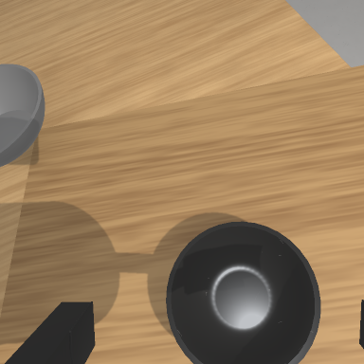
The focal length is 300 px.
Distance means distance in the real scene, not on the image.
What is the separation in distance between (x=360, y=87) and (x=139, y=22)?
0.246 m

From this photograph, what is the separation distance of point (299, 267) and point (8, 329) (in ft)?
0.650

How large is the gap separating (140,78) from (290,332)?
255mm

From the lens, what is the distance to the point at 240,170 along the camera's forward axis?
0.230 metres

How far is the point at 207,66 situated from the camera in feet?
0.952

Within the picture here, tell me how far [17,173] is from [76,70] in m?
0.127

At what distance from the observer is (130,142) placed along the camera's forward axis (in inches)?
10.49

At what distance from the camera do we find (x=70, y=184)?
260 millimetres

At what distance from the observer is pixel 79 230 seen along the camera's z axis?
237 mm

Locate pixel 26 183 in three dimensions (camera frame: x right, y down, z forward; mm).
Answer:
(-134, 1, 270)

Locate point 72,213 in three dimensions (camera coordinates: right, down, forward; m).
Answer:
(-0.087, 0.025, 0.246)

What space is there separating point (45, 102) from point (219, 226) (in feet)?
0.771

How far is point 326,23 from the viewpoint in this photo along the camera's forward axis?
5.108 feet

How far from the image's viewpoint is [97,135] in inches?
10.98

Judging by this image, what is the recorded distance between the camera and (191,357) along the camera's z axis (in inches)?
6.16

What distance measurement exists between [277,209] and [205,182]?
0.058 m

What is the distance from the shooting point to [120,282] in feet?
0.693

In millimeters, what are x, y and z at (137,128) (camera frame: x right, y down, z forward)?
(-39, -48, 272)
